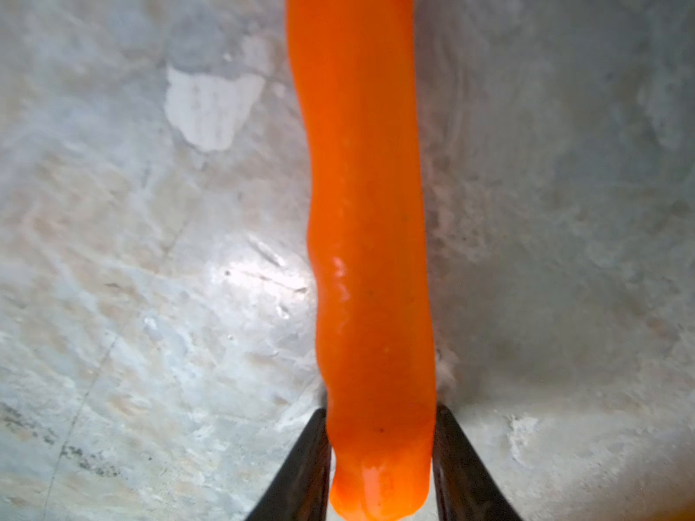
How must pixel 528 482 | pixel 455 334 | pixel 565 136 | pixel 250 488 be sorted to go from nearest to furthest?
pixel 565 136 → pixel 455 334 → pixel 528 482 → pixel 250 488

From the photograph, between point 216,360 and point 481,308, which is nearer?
point 481,308

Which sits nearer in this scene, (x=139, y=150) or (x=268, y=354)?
(x=139, y=150)

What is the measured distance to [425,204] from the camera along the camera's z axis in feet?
0.20

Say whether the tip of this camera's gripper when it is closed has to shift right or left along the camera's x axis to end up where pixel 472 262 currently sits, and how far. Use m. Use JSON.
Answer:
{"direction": "right", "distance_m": 0.019}

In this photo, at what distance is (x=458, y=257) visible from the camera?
66mm

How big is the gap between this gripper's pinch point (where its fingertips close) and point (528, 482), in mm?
64

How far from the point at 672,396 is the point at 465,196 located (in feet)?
0.28

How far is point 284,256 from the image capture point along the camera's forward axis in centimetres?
7.3

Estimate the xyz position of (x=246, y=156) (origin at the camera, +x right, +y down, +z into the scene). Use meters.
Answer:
(-0.021, -0.020, 0.063)

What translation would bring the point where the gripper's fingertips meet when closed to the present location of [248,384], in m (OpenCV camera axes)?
(-0.041, -0.013, 0.001)

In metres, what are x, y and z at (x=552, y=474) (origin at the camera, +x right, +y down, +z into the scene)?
(0.074, 0.072, 0.100)

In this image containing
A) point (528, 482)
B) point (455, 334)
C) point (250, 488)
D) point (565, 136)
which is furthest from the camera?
point (250, 488)

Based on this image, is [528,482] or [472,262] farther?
[528,482]

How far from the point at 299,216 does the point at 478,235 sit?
0.133 feet

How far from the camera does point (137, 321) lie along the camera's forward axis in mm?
89

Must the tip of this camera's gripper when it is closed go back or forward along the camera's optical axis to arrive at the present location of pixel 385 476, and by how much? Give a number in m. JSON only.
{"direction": "back", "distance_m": 0.021}

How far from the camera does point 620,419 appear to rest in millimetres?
83

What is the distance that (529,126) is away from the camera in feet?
0.17

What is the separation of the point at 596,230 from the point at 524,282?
0.70 inches

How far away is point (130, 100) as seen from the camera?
61 millimetres

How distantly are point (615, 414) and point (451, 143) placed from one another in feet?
0.31

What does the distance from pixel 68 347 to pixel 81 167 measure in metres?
0.06

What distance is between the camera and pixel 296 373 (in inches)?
3.59

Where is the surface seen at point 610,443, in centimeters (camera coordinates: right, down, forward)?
(8.6, 5.6, 8.8)

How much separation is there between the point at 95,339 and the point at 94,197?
4.5cm

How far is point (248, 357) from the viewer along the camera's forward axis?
0.09 meters
